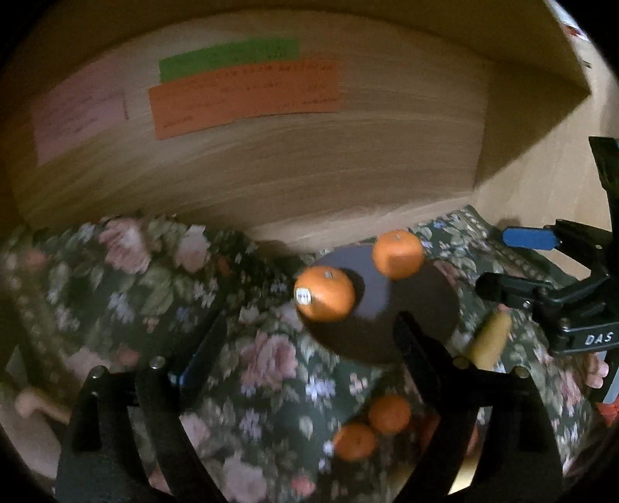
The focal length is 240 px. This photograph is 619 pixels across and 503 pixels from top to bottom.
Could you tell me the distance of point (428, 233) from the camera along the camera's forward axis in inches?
14.77

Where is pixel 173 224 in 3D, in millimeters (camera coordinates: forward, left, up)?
(182, 118, 22)

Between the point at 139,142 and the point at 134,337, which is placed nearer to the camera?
the point at 134,337

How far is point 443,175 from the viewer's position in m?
0.355

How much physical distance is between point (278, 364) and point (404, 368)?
4.98 inches

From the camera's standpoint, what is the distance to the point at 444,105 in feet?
0.893

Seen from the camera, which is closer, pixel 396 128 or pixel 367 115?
pixel 367 115

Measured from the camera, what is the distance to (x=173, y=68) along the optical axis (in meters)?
0.154

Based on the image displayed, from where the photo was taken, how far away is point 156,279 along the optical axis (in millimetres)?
170

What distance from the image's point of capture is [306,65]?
0.653 feet

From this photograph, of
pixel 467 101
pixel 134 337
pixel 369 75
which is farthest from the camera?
pixel 467 101

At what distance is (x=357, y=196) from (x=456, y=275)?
18.7 cm

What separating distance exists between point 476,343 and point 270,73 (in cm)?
35.1

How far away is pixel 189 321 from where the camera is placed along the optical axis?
200 millimetres

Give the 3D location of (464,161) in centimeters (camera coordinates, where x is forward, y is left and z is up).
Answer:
(35.1, -29.0, 16.4)

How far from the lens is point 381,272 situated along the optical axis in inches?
11.43

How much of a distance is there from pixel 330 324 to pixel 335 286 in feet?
0.146

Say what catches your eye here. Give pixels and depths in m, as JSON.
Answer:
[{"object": "stickered orange", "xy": [325, 293], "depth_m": 0.224}, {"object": "dark round plate", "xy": [418, 309], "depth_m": 0.255}]
